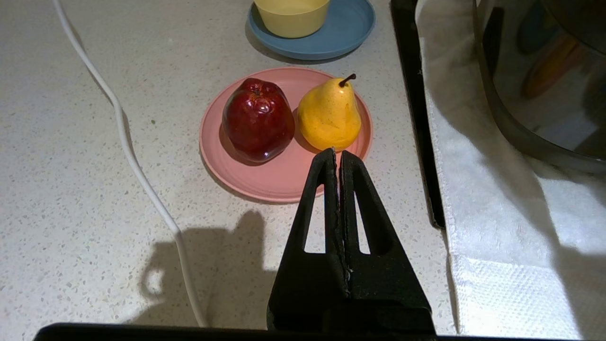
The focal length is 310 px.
**Question:** Which half of the photo could be discarded by mistake without losing the white cloth at x=524, y=207, right or left?
**Answer:** left

**Question:** Imagine wiping the image blank with a sideways stroke beginning at the left border. Does the white cloth at x=524, y=207 vanish ahead of the centre point?
**Answer:** no

